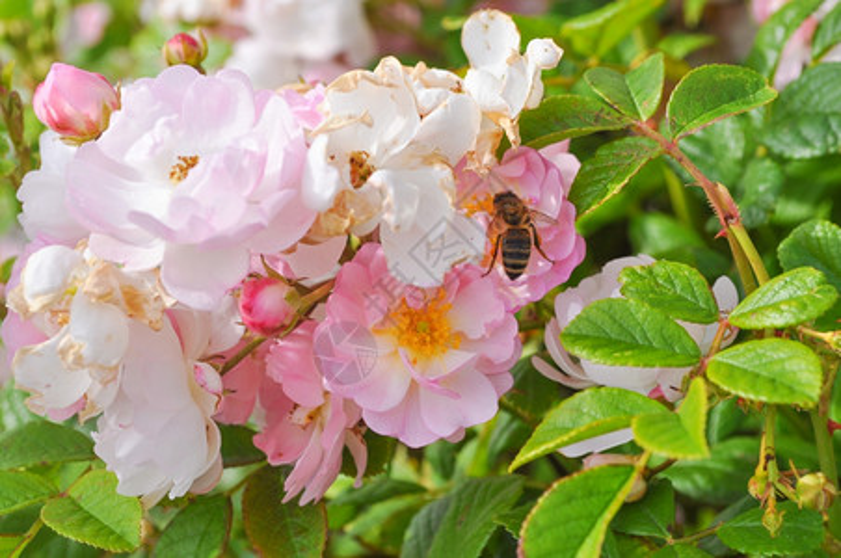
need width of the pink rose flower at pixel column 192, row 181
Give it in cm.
3.5 cm

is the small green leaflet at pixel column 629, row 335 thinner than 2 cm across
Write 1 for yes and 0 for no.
1

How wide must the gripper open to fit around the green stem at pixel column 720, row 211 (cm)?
0.3 cm

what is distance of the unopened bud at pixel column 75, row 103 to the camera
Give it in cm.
25.8 cm

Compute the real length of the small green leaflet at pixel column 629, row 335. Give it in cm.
2.0 cm

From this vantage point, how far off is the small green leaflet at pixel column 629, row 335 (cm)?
24.2 cm

